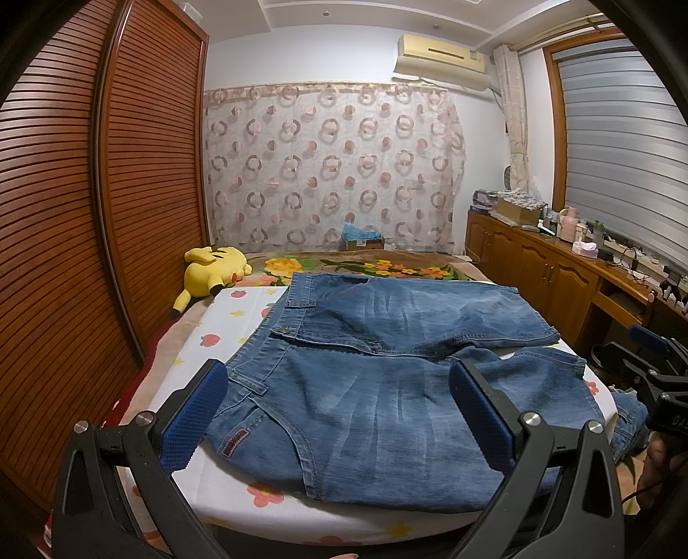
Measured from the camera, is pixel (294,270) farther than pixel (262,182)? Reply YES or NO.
NO.
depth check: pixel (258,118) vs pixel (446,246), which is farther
Pixel (446,246).
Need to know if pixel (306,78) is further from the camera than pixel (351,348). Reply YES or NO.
YES.
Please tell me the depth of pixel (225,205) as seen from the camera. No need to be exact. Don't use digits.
Two hundred eleven centimetres.
